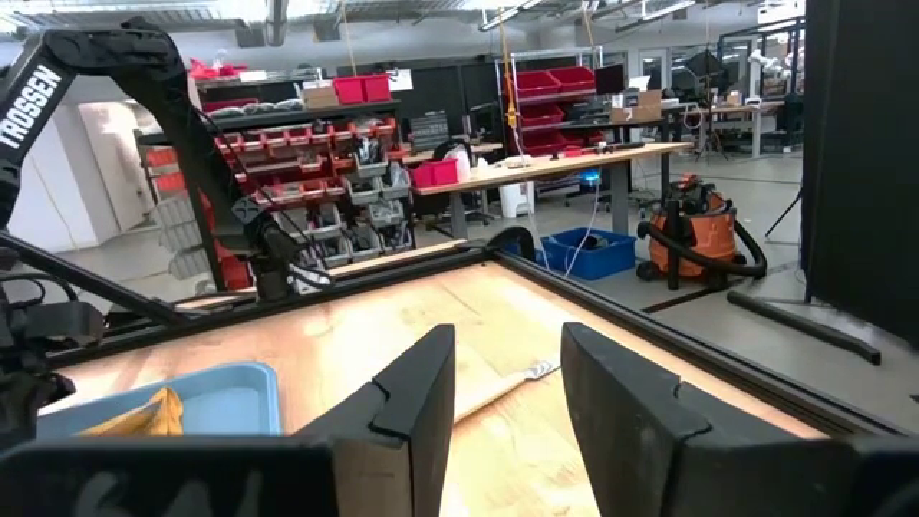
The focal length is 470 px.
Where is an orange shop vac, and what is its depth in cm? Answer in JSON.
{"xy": [694, 224], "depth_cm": 239.9}
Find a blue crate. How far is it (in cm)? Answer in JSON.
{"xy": [598, 263], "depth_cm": 288.1}
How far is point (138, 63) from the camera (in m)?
0.525
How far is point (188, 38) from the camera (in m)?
4.615
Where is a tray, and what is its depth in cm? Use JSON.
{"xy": [227, 394], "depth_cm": 49.7}
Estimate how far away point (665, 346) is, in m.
0.475
